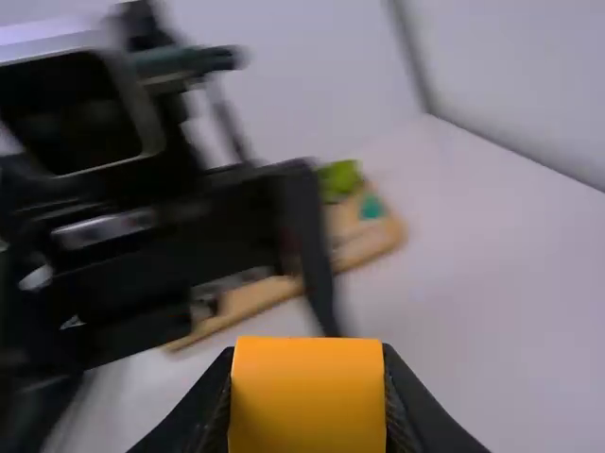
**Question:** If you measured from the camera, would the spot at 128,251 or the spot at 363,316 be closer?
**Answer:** spot at 128,251

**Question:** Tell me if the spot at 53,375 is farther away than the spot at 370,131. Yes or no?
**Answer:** No

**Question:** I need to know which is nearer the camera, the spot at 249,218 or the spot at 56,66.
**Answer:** spot at 56,66

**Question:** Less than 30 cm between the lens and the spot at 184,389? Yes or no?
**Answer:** No

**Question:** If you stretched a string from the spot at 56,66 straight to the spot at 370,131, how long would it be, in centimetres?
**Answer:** 77.5

